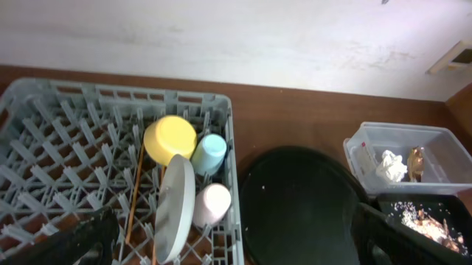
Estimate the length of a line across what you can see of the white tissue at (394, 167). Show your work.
True span ≈ 7.7 cm
Endpoints: (382, 162), (406, 172)
Span in pixels = √((406 − 382)² + (172 − 162)²) = 26 px
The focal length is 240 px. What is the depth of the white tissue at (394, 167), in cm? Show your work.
Depth = focal length × true span / span in pixels = 240 × 7.7 / 26 = 71.1 cm
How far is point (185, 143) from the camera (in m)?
0.517
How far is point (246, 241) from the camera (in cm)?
51.3
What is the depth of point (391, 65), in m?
0.804
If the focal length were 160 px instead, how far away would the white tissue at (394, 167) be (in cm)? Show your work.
Depth = focal length × true span / span in pixels = 160 × 7.7 / 26 = 47.4 cm
